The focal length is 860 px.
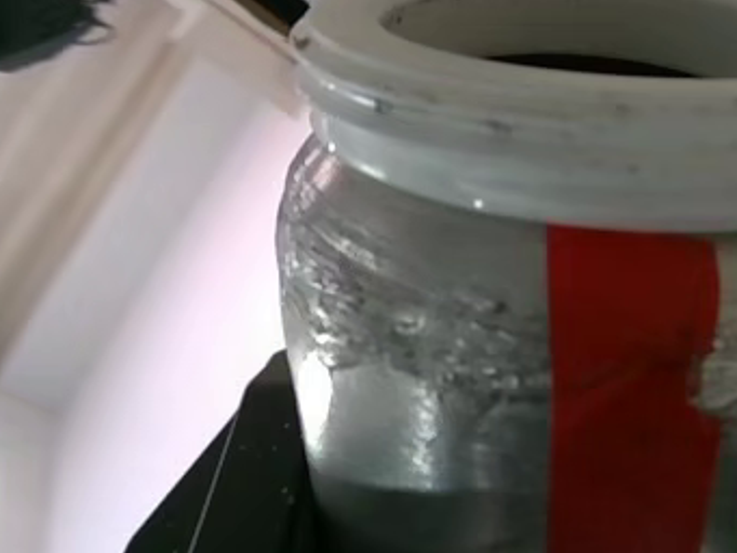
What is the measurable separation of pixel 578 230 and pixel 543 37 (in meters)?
0.024

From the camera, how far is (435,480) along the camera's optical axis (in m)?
0.057

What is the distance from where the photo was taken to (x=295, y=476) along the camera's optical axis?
6.7cm

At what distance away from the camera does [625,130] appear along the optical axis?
0.050 metres

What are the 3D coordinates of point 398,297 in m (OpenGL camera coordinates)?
(0.002, -0.001, -0.056)

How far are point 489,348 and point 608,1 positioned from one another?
3.3 cm

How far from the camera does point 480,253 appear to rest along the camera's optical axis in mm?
54

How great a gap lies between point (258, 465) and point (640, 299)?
0.110ft

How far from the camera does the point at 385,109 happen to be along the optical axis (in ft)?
0.181

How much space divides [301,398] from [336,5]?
0.030m

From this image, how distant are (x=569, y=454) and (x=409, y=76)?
0.026m

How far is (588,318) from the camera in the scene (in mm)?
52

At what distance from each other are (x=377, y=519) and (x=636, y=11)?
45mm

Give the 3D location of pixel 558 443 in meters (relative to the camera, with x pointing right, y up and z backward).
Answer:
(0.012, -0.011, -0.054)

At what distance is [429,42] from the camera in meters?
0.067

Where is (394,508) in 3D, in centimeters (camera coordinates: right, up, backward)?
(0.2, -1.6, -6.0)

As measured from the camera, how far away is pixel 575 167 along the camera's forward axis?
51 mm

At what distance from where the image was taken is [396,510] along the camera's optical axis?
0.197 ft
